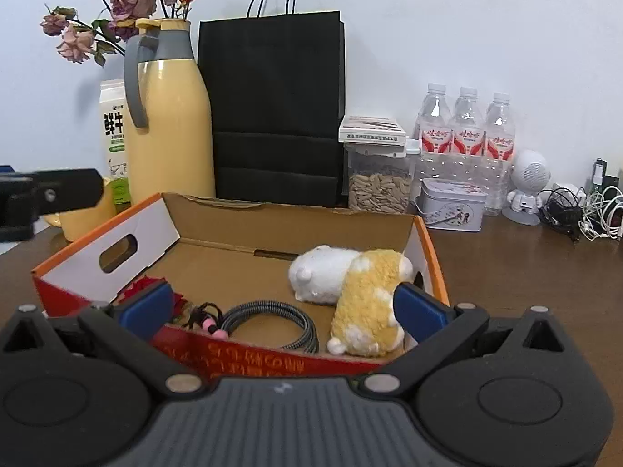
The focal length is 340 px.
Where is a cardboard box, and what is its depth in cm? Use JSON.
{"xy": [224, 253], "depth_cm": 41.8}
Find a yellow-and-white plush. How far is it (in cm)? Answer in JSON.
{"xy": [365, 328], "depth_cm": 23.0}
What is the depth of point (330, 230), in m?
0.38
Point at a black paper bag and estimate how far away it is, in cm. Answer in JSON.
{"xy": [272, 72], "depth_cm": 50.6}
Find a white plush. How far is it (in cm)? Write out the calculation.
Pixel: (318, 273)
Edge pixels: (317, 302), (327, 245)
Apparent size = √((327 - 317)² + (302 - 245)²) = 58 px
True size ≈ 5.5 cm
Distance from the camera = focal length × true size / apparent size = 340 × 5.5 / 58 = 32.2 cm
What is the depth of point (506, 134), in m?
0.48
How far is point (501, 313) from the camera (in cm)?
28.6
